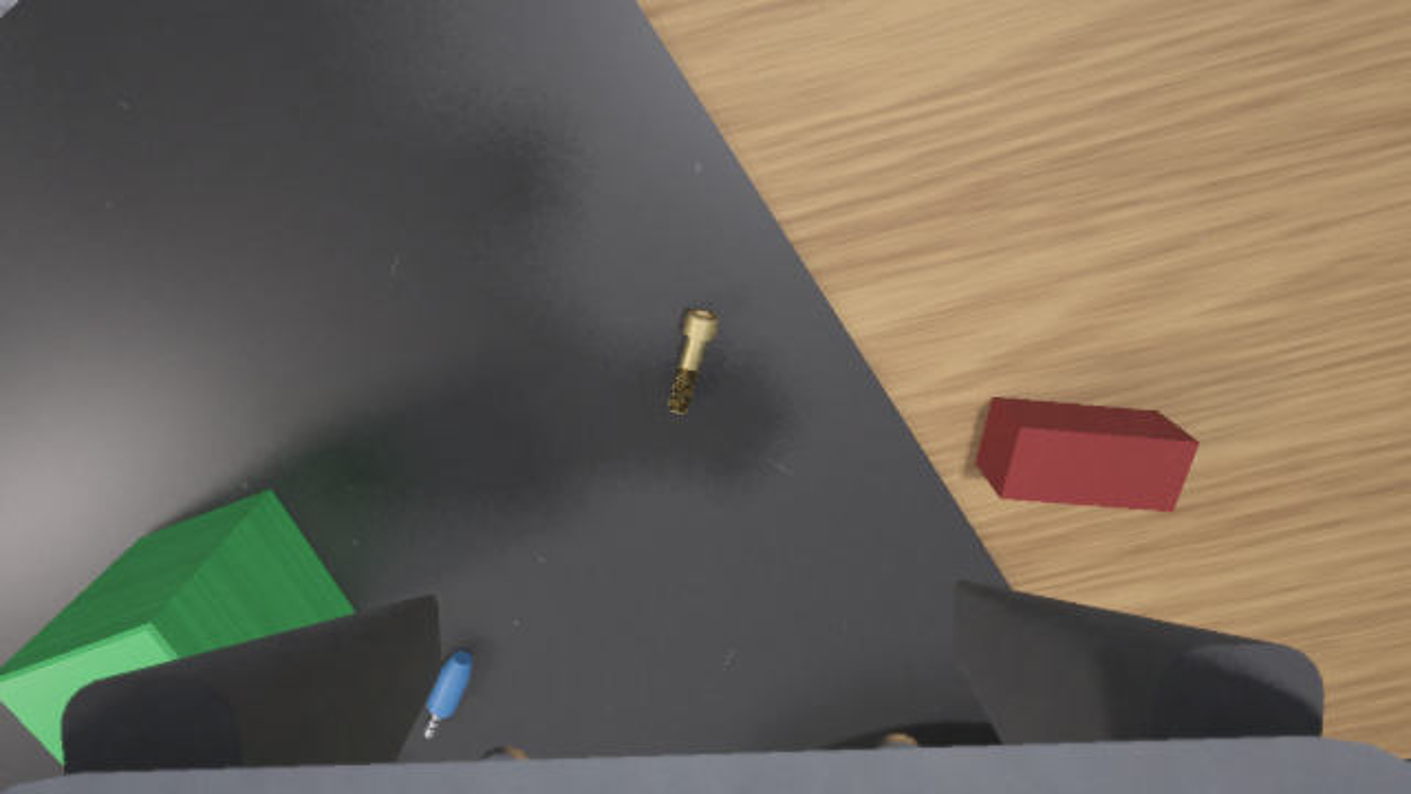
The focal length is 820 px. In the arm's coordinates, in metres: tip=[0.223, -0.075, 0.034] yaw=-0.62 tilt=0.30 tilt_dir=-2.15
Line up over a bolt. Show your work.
Bolt: pixel (691, 356)
Where the gripper would land: (686, 381)
Error right in the picture ≈ 0.001 m
Error up in the picture ≈ 0.008 m
Picture right, in the arm's axes = (cos(yaw), sin(yaw)) = (cos(-0.62), sin(-0.62)) = (0.814, -0.581)
Picture up, in the arm's axes = (-sin(yaw), cos(yaw)) = (0.581, 0.814)
Move = error right * picture right + error up * picture up = 0.001 * (0.814, -0.581) + 0.008 * (0.581, 0.814) = (0.005, 0.006) m
New position = tip + move = (0.223, -0.075) + (0.005, 0.006) = (0.228, -0.069) m
Length of the move = sqrt(0.005^2 + 0.006^2) = 0.008 m
Lined up before the move (within 0.02 m)? 0.008 < 0.02, so yes
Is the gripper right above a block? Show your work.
Block: pixel (1083, 455)
Where the gripper would land: (686, 381)
Error right in the picture ≈ 0.111 m
Error up in the picture ≈ -0.020 m
Picture right, in the arm's axes = (cos(yaw), sin(yaw)) = (cos(-0.62), sin(-0.62)) = (0.814, -0.581)
Picture up, in the arm's axes = (-sin(yaw), cos(yaw)) = (0.581, 0.814)
Move = error right * picture right + error up * picture up = 0.111 * (0.814, -0.581) + (-0.020) * (0.581, 0.814) = (0.079, -0.081) m
New position = tip + move = (0.223, -0.075) + (0.079, -0.081) = (0.302, -0.156) m
Length of the move = sqrt(0.079^2 + (-0.081)^2) = 0.113 m
Lined up (within 0.02 m)? 0.113 >= 0.02, so no
